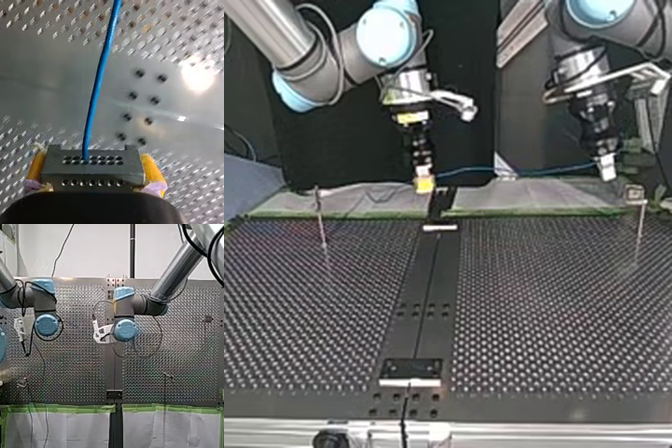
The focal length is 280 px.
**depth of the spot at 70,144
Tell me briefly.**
The spot at 70,144 sits about 40 cm away.

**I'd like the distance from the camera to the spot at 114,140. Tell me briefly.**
Depth: 40 cm.

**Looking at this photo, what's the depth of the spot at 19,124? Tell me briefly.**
The spot at 19,124 sits about 39 cm away.

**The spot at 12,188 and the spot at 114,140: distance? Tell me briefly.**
My estimate is 17 cm.

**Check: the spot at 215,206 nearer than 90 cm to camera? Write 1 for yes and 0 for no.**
1

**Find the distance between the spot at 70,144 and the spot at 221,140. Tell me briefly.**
Straight line: 21 cm.

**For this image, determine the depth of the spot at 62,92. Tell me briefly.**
Approximately 38 cm.

